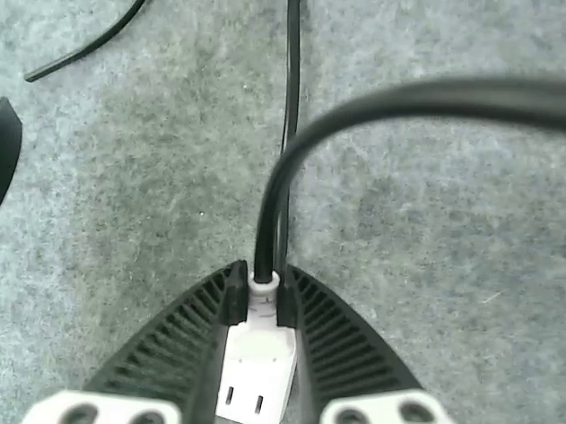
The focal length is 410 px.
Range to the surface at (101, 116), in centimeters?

Depth: 20.4 cm.

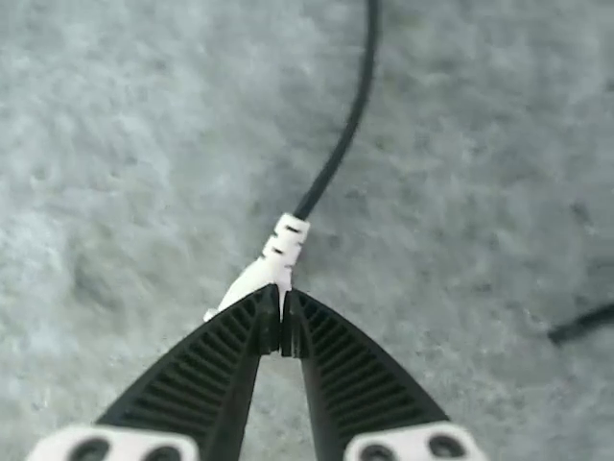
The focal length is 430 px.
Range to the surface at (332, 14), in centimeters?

Depth: 12.0 cm.

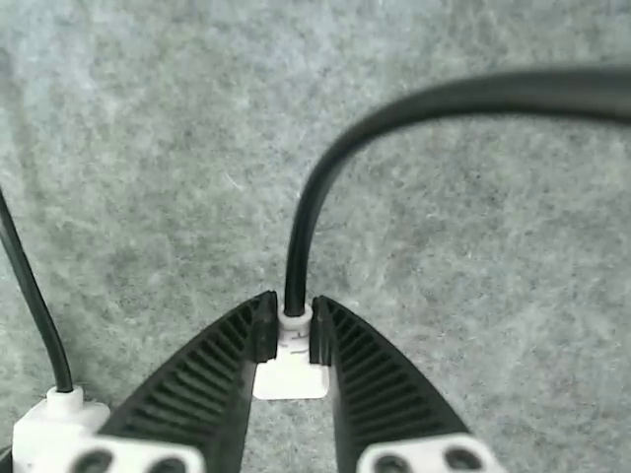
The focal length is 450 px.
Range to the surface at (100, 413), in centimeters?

Depth: 17.7 cm.

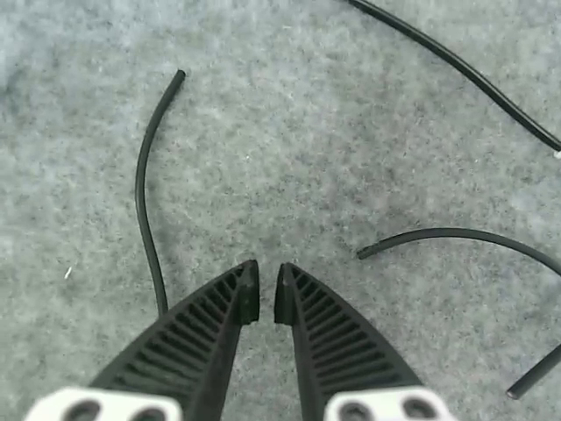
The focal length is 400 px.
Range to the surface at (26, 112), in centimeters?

Depth: 15.2 cm.

